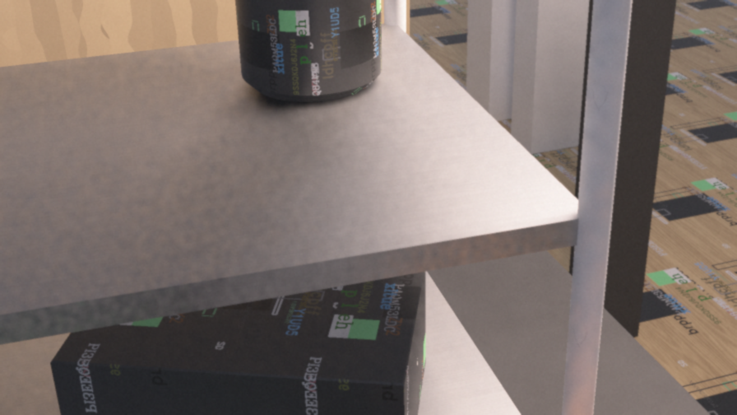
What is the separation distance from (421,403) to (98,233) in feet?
0.686

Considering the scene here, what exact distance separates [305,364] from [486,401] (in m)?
0.123

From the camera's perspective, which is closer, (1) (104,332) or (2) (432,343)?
(1) (104,332)

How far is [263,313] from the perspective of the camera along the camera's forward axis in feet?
1.665

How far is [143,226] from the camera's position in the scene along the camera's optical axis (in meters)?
0.422

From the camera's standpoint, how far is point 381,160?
1.546ft

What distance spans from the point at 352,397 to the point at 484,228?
10.5 centimetres

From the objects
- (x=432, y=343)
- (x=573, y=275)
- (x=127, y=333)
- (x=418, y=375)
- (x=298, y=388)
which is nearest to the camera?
(x=573, y=275)

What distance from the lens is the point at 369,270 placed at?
1.316ft

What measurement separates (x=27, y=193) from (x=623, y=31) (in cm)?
25.7

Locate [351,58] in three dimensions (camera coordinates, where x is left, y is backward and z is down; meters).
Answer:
(0.008, -0.526, -0.075)

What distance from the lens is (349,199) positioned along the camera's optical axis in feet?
1.436

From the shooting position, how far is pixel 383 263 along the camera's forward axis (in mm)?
401

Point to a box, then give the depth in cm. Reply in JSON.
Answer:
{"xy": [257, 357], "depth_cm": 47.5}

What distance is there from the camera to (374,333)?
1.608ft

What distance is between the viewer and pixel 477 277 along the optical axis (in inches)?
26.73

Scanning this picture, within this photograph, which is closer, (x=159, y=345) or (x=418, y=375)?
(x=159, y=345)

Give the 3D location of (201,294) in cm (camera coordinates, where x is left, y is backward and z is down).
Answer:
(6.2, -38.5, 3.2)
